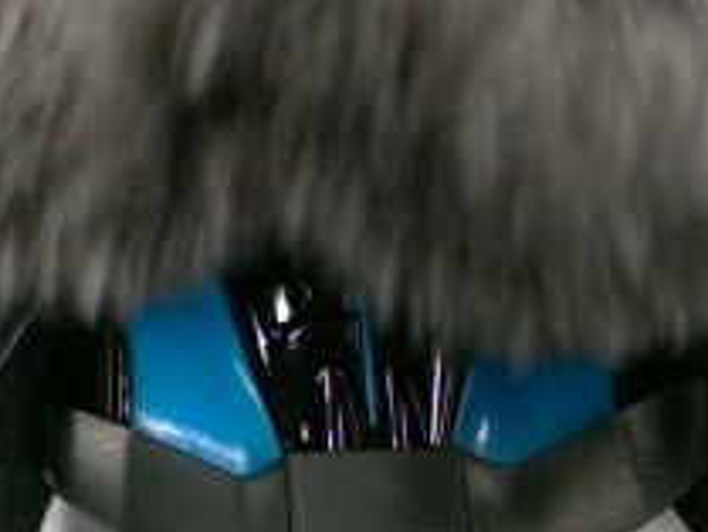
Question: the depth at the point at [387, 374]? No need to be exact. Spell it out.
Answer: Seven centimetres

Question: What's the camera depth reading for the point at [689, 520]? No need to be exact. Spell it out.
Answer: Eight centimetres

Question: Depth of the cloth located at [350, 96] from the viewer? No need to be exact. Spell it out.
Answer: Six centimetres

